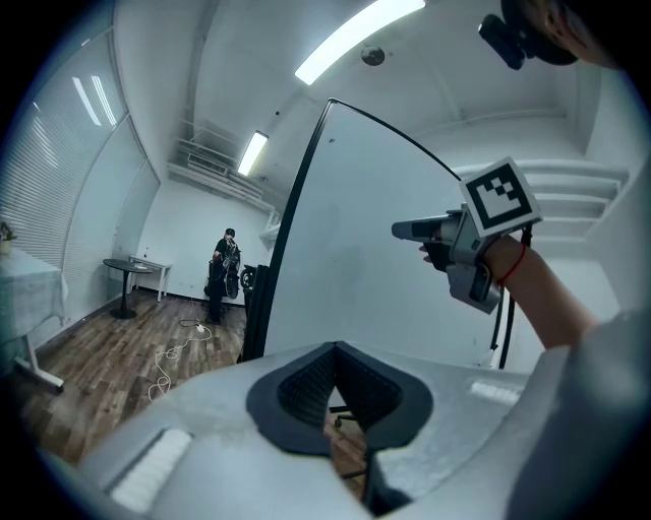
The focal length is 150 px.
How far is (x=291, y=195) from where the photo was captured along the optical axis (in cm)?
30.5

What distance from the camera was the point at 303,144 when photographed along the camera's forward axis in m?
2.222

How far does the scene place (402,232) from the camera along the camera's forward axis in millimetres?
217

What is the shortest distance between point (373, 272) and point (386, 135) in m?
0.468

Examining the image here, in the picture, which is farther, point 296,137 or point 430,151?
point 296,137

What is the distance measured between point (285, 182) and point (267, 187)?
55.2cm

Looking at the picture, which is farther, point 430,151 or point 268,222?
point 268,222

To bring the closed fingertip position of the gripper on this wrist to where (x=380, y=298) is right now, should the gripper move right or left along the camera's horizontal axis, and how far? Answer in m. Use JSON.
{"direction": "right", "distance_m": 0.117}

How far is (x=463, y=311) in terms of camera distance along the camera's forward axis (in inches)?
18.72

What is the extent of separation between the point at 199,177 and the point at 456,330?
175.92 inches

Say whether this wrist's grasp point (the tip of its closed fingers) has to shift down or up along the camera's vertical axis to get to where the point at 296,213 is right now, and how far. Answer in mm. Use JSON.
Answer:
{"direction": "up", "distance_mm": 155}

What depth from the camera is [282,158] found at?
2.567 meters

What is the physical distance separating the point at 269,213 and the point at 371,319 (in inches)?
167.23

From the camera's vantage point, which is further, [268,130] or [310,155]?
[268,130]

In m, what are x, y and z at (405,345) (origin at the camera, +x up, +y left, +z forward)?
(-0.232, -0.212, 0.371)

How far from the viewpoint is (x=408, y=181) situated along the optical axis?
1.372 feet

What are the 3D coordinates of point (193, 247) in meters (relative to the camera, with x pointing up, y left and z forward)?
(0.354, 3.073, 2.821)

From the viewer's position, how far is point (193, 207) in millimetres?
2790

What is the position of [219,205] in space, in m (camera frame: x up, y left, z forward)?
(1.404, 2.685, 3.163)

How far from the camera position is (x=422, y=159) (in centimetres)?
46.1

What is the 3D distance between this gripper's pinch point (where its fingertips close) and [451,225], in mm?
173

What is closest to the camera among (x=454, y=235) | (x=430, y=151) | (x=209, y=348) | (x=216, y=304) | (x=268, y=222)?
(x=454, y=235)

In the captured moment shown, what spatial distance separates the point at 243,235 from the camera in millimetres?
3524

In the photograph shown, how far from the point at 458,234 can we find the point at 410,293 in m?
0.283

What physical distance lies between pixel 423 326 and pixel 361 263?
0.286 meters

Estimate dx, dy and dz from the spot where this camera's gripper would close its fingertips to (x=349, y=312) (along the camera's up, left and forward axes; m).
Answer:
(-0.056, -0.037, 0.216)

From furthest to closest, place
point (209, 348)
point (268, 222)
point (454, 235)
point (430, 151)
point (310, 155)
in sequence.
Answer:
1. point (268, 222)
2. point (209, 348)
3. point (430, 151)
4. point (310, 155)
5. point (454, 235)
